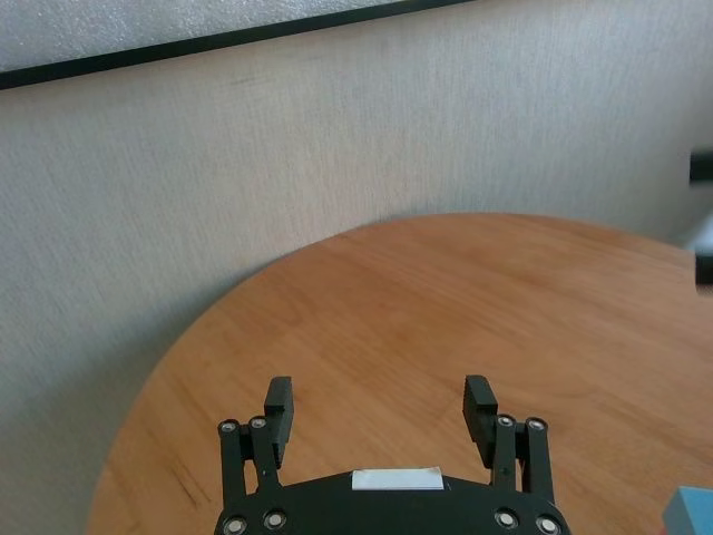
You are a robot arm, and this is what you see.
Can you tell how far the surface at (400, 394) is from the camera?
Approximately 35.2 cm.
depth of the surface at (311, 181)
Looks like 51.4 cm.
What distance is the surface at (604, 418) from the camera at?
About 31.3 cm.
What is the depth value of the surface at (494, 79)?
The camera is 57.0 cm from the surface at (494, 79).
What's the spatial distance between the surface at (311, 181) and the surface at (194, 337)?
Best guess: 21.8 cm.
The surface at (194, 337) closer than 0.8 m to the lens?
Yes
